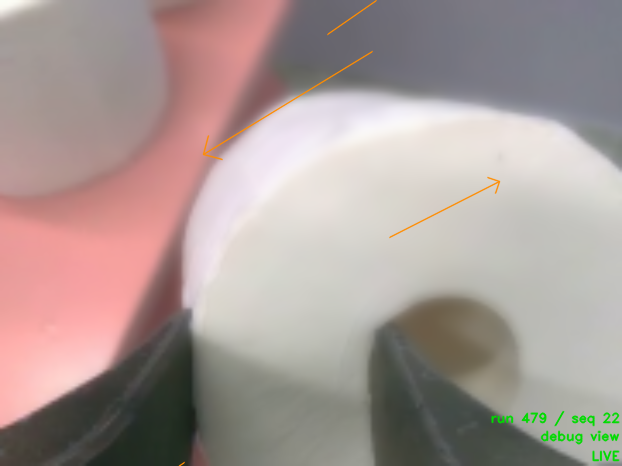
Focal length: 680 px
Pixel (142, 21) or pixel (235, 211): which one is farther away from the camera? pixel (142, 21)
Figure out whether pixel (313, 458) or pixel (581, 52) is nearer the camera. pixel (313, 458)
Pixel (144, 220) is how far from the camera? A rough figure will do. 29 centimeters
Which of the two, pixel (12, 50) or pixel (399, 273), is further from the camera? pixel (12, 50)
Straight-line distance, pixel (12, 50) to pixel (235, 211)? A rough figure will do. 14 centimeters
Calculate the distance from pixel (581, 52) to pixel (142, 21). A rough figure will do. 54 centimeters
